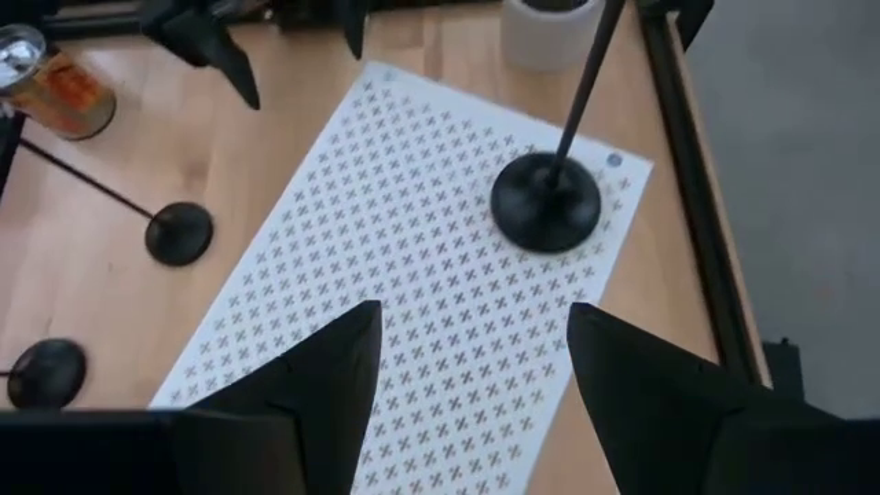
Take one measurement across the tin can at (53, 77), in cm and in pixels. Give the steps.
Physical size ≈ 7.3 cm
Edge pixels: (25, 112), (70, 56)
Size in pixels = √((70 - 25)² + (112 - 56)²) = 72 px
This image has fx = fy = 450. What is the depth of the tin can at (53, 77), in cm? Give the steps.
Depth = focal length × physical size / size in pixels = 450 × 7.3 / 72 = 45.6 cm
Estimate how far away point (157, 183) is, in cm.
47.1
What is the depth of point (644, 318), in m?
0.391
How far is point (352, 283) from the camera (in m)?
0.281
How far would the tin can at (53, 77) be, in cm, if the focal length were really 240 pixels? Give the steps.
Depth = focal length × physical size / size in pixels = 240 × 7.3 / 72 = 24.3 cm
